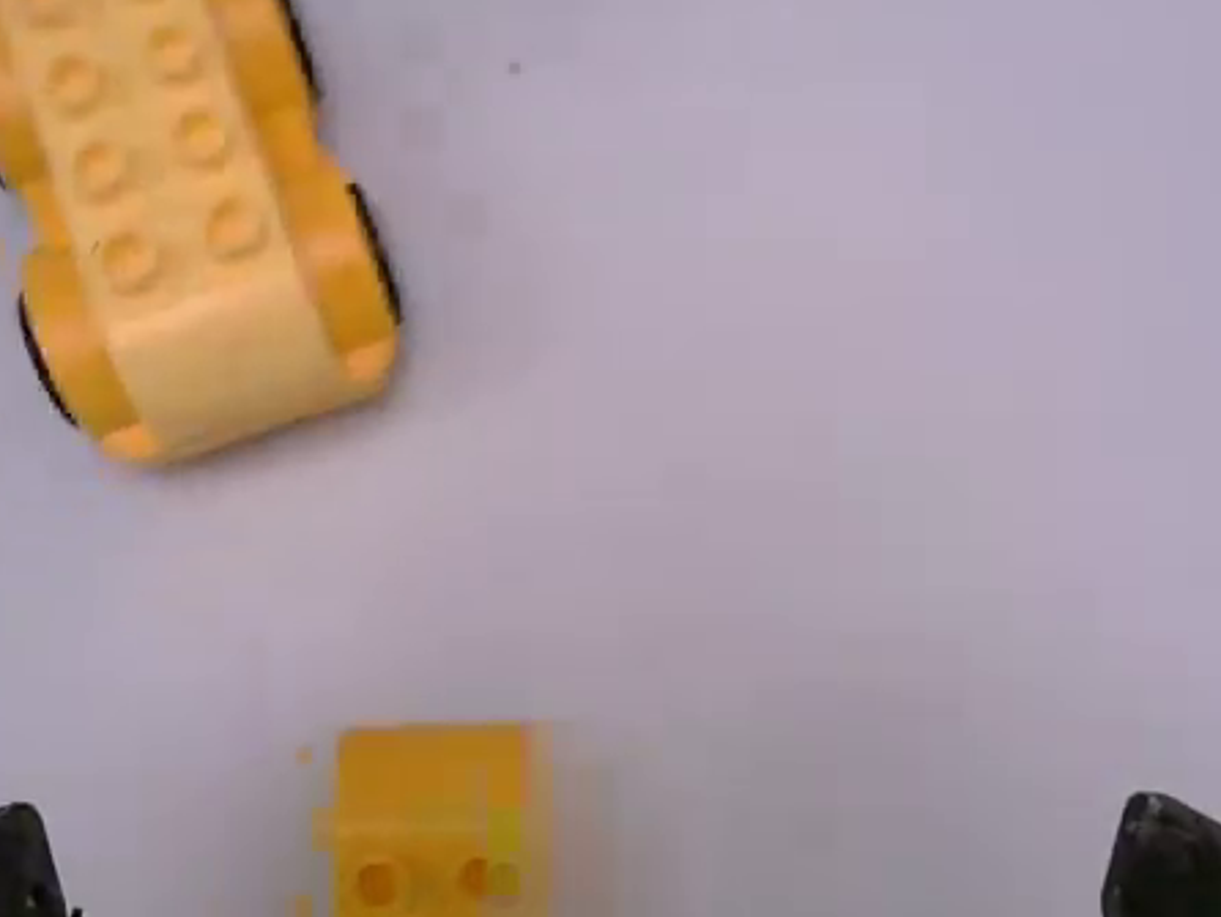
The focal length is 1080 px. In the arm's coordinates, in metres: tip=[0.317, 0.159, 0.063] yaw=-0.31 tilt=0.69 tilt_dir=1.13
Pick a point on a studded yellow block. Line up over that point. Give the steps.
Studded yellow block: at (206, 294)
Spot straight below the gripper: (533, 798)
Gap right in the image ≈ -0.052 m
Gap up in the image ≈ 0.076 m
Image right, in the arm's axes = (cos(yaw), sin(yaw)) = (cos(-0.31), sin(-0.31)) = (0.952, -0.305)
Image up, in the arm's axes = (-sin(yaw), cos(yaw)) = (0.305, 0.952)
Move = gap right × image right + gap up × image up = -0.052 × (0.952, -0.305) + 0.076 × (0.305, 0.952) = (-0.026, 0.088) m
New position = tip + move = (0.317, 0.159) + (-0.026, 0.088) = (0.291, 0.247) m
Length of the move = √((-0.026)² + 0.088²) = 0.092 m
Lined up already (within 0.02 m)? 0.092 ≥ 0.02, so no
